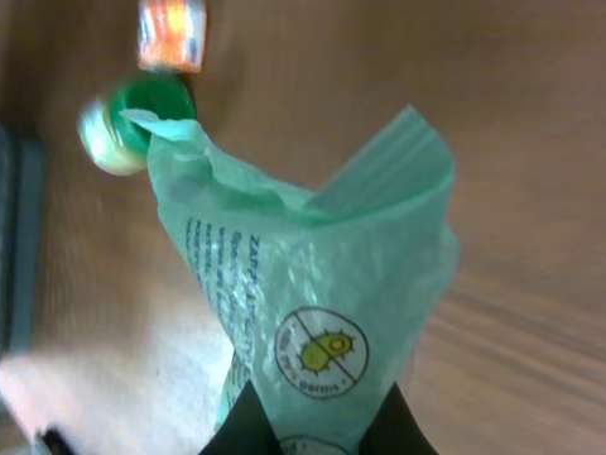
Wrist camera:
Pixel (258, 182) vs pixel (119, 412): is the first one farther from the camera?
no
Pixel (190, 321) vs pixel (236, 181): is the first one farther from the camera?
yes
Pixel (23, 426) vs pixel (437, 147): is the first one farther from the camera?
yes
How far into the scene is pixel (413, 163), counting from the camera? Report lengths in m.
0.074 metres
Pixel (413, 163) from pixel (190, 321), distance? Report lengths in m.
0.333 metres
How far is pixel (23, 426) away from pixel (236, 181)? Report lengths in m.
0.737 metres
